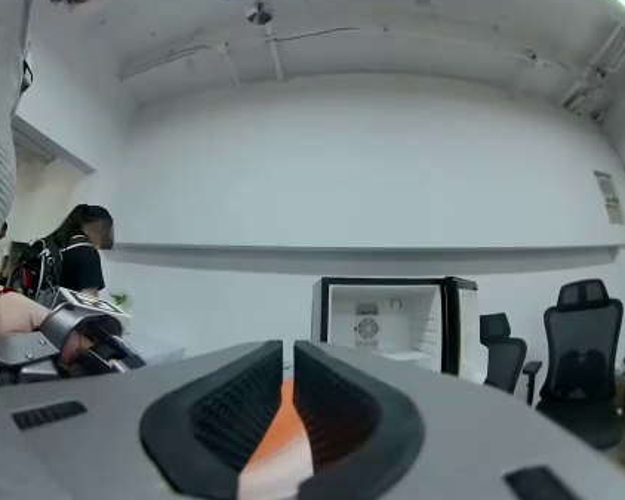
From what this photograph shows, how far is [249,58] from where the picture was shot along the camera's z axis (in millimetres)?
1536

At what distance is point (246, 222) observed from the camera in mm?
1473

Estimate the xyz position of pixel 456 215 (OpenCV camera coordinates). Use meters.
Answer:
(0.951, -0.214, 1.361)

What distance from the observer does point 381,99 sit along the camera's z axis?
1.597 m

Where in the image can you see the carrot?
[280,431]

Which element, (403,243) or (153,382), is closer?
(153,382)

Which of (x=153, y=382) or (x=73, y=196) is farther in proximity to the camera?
(x=73, y=196)

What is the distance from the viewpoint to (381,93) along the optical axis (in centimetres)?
161.1

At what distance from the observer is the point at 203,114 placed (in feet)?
5.693

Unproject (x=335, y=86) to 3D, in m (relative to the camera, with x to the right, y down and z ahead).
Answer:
(0.236, -1.403, 1.667)

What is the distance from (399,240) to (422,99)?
49.18 inches

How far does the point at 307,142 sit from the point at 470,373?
5.299 feet

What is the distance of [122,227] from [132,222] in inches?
5.35

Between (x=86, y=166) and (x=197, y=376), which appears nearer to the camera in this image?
(x=197, y=376)

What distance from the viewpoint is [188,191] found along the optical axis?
5.136 ft

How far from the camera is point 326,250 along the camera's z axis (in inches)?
56.50

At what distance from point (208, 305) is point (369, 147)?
1622 millimetres

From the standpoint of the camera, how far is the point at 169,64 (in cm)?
146.5
